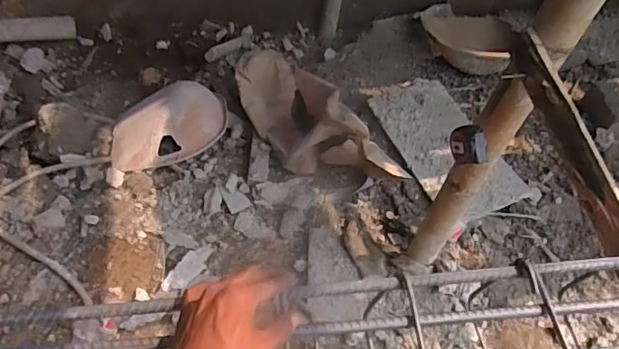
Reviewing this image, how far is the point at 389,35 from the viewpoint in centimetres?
222.5

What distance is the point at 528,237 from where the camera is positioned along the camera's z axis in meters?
1.55

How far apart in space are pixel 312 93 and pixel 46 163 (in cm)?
93.0

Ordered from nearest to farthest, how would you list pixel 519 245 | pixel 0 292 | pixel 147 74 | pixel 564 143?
pixel 564 143
pixel 0 292
pixel 519 245
pixel 147 74

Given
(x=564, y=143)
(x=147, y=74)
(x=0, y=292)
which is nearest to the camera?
(x=564, y=143)

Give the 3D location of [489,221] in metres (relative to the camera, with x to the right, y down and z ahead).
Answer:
(0.561, 0.148, 1.583)

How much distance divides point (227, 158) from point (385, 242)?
2.079 feet

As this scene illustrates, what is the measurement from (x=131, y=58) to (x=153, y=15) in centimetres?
21.3

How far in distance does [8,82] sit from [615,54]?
2.62m

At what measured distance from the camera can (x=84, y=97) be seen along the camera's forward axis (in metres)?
2.11

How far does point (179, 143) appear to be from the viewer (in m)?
1.72

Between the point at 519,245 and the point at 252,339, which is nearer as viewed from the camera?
the point at 252,339

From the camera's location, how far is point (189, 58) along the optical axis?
2352mm

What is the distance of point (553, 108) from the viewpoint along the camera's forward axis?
733 millimetres

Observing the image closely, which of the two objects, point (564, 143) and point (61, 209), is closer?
point (564, 143)

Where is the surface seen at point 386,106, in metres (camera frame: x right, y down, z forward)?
(0.287, -0.252, 1.892)

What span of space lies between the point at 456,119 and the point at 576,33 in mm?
1071

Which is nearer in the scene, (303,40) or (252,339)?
(252,339)

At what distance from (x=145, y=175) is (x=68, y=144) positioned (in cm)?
32.4

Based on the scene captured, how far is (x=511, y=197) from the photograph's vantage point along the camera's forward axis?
5.261 ft

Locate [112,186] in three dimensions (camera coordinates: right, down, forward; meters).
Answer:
(-0.640, 0.038, 1.663)

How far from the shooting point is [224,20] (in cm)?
232.1

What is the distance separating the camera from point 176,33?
2294 millimetres
